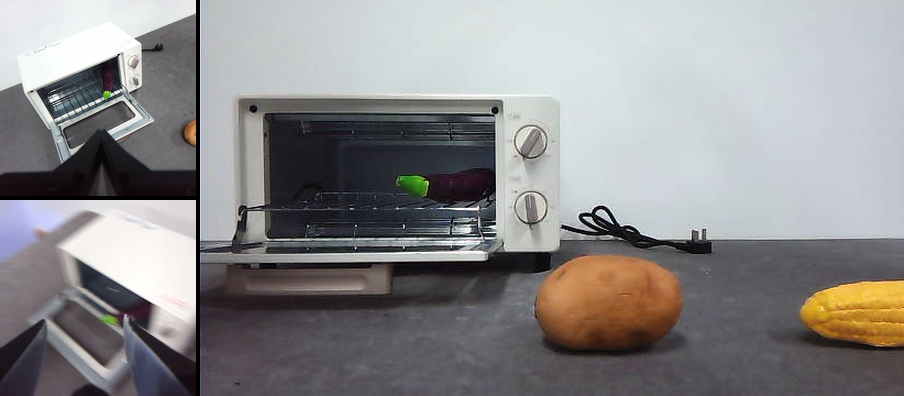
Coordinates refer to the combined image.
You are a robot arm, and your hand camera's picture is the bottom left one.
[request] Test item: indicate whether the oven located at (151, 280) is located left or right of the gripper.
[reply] right
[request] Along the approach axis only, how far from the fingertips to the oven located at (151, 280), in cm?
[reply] 32.0 cm
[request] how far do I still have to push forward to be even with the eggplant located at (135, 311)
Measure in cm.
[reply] 35.4 cm
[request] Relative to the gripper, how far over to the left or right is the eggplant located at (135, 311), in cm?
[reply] 11.1 cm to the right
